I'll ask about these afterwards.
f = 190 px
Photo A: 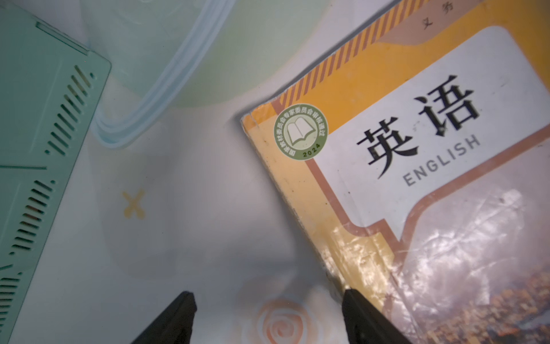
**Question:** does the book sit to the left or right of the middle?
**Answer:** Right

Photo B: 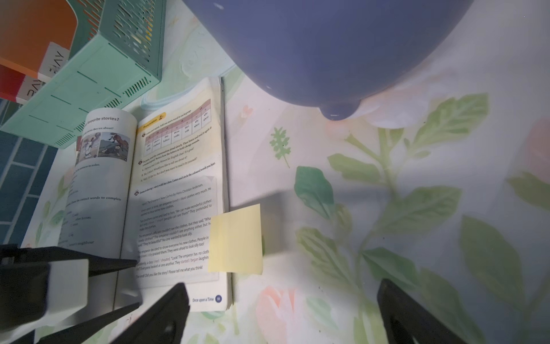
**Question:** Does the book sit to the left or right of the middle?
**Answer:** Left

